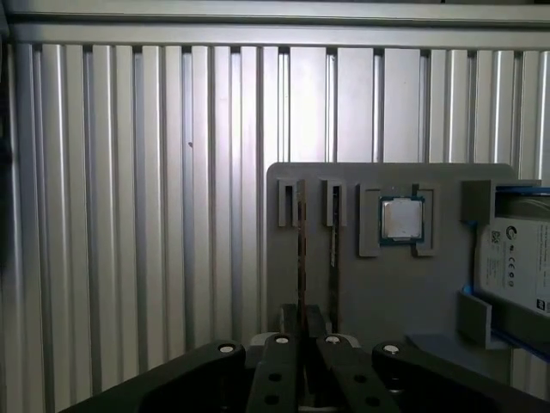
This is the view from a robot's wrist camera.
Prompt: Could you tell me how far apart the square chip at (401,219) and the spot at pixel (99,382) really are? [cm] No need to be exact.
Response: Around 29 cm

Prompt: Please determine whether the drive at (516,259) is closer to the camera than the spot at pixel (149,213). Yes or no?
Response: Yes

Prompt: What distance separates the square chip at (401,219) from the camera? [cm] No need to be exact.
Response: Around 27 cm

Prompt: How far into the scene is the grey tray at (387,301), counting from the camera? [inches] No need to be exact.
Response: Around 11 in

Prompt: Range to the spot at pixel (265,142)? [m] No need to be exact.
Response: Around 0.28 m

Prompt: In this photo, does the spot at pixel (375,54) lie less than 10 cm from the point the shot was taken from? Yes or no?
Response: No

